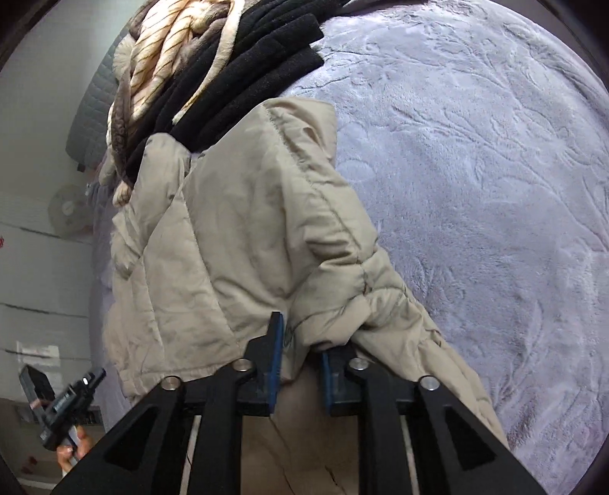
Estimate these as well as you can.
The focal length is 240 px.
direct distance pixel (330, 274)–the jacket at (235, 244) ... 5.9 cm
pixel (309, 273) distance from viewpoint ... 10.8 cm
front-most of the jacket at (235, 244), pixel (428, 368) ... pixel (428, 368)
measured depth of pixel (146, 275) ... 18.6 cm
